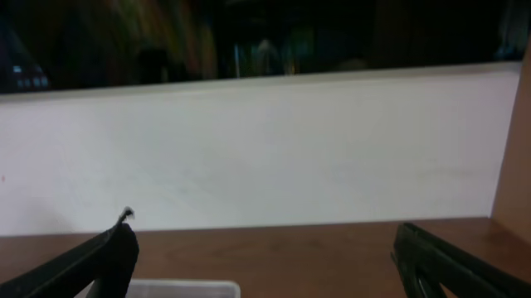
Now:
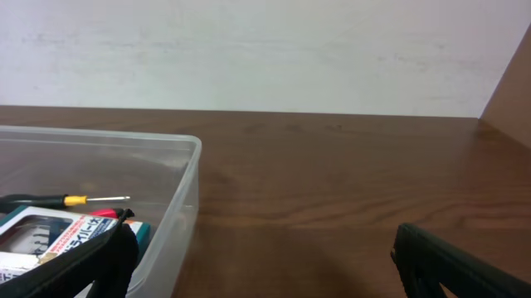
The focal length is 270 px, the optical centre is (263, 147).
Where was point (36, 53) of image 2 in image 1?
[103, 193]
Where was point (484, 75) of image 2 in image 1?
[480, 179]
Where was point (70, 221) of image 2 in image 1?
out of view
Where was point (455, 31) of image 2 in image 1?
[442, 148]
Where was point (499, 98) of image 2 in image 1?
[502, 199]
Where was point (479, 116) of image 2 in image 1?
[489, 214]
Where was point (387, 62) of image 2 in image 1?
[389, 177]
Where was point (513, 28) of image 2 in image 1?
[492, 141]
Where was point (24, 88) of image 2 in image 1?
[90, 219]
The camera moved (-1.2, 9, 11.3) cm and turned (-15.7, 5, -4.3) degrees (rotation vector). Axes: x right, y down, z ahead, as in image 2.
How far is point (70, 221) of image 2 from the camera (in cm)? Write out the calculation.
Same point in image 1: out of view, so can't triangulate
Depth by eye: about 26.7 cm
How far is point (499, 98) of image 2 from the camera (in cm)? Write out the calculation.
Same point in image 1: (502, 199)
Lens distortion: small
Without the rotation = (502, 199) rotated by (15.7, -5, 4.3) degrees = (457, 139)
Parallax in x = 457 - 499 = -42 px
Pixels from centre = 457 - 263 = 194 px
Depth = (focal length * move right - pixels from centre * move ahead) / parallax = (270 * (-1.2) - 194 * 11.3) / (-42) = (-324 - 2192.2) / (-42) = -2516.2 / (-42) = 59.9 cm
